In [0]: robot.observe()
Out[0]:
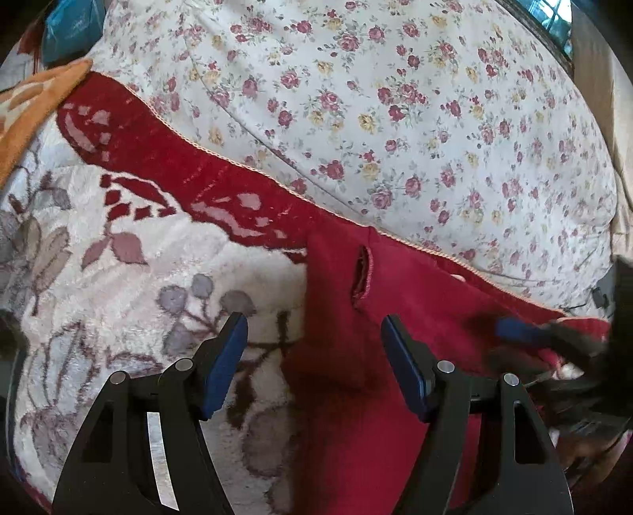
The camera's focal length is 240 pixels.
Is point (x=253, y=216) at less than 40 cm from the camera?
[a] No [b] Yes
b
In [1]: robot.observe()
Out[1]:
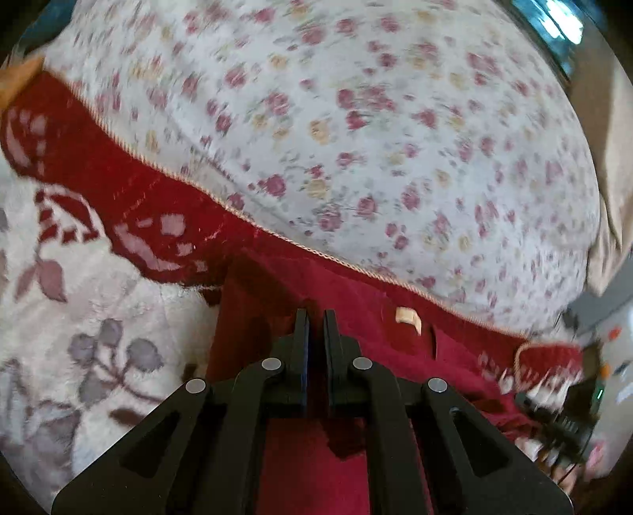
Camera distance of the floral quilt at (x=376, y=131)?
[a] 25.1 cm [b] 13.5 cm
a
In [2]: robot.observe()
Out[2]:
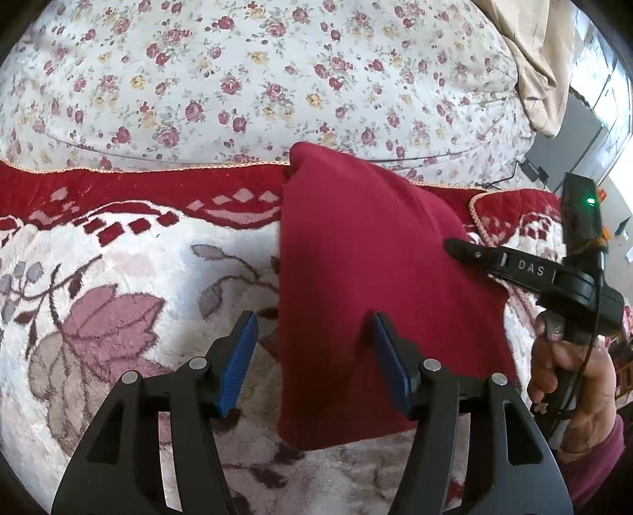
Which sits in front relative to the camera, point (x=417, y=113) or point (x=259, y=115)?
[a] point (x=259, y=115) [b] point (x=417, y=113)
a
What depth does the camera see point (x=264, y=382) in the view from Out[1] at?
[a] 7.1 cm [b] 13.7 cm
a
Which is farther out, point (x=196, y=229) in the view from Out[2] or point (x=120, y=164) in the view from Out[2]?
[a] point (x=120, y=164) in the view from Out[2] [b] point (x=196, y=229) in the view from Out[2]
a
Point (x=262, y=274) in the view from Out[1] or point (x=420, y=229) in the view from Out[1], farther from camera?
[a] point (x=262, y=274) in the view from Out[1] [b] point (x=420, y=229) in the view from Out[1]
b
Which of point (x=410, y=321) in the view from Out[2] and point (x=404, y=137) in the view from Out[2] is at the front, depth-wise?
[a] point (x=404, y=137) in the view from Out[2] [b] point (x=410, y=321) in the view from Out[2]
b
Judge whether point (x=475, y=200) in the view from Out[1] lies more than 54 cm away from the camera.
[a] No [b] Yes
a
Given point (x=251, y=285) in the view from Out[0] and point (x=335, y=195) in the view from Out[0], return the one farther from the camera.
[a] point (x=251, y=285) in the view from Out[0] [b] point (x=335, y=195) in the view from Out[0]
b
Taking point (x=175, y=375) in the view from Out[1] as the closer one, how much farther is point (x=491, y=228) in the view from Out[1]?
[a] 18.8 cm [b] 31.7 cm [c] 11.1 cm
a
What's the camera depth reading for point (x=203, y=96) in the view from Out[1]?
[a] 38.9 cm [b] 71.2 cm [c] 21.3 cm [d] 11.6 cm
c
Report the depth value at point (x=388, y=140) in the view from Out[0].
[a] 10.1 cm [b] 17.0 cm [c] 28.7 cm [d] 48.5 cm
c
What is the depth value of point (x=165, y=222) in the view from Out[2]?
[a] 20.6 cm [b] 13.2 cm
a
